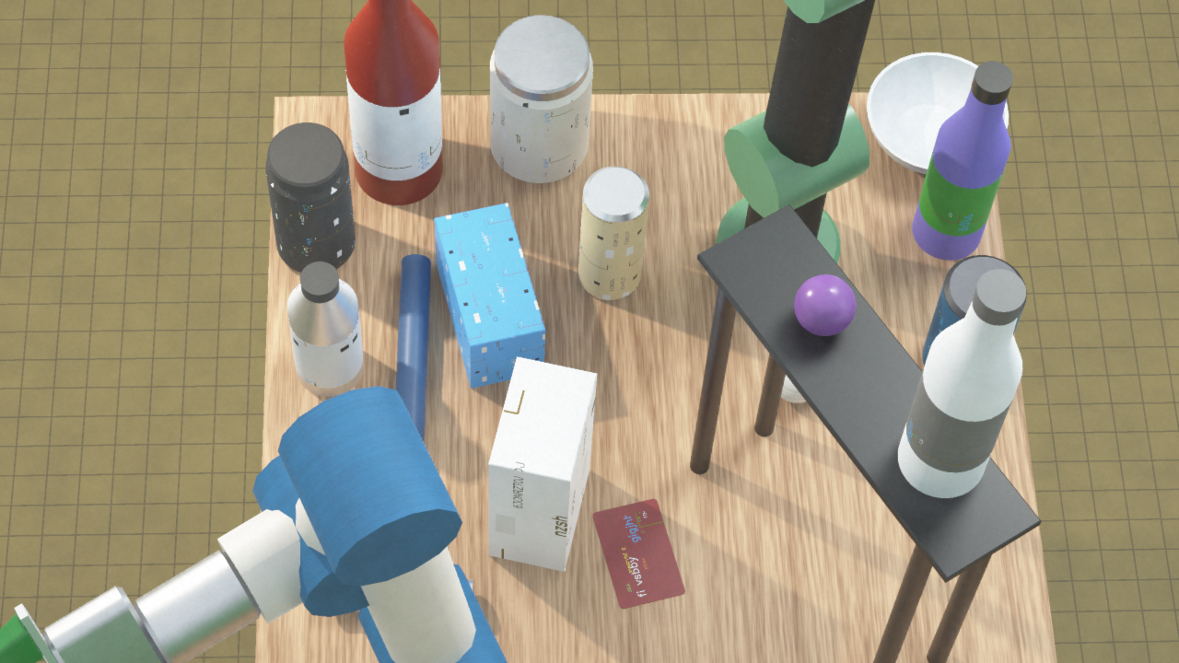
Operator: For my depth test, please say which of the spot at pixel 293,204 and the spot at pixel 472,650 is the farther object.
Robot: spot at pixel 293,204
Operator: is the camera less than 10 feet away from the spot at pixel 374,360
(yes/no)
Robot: yes
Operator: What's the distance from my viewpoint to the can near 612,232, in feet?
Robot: 6.6
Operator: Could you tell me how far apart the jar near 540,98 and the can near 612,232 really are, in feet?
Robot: 0.4
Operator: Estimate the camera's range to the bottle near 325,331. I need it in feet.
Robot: 6.5
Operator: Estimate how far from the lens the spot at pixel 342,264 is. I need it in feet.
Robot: 7.0
